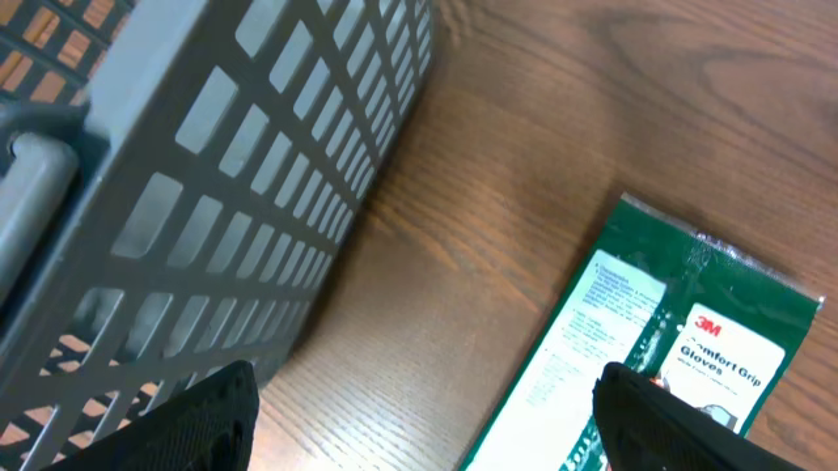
Query: lateral offset of the green glove package from the gripper fingers?
A) right 16.9 cm
B) left 16.9 cm
Result: A
Query: How far is the green glove package in front of your fingers, counting only the direction they point?
A) 5.3 cm
B) 9.2 cm
C) 16.0 cm
Result: C
